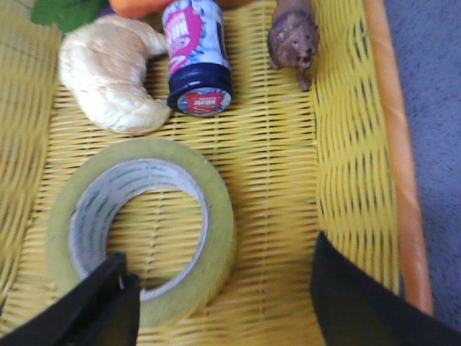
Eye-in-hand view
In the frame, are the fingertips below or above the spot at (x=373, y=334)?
Above.
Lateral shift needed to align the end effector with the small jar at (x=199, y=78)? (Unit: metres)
0.015 m to the left.
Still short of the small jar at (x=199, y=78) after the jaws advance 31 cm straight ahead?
No.
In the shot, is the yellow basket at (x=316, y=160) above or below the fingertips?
Above.
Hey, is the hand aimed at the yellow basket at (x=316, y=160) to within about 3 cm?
No.
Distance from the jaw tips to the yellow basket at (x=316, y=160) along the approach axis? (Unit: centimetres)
16.3 cm.
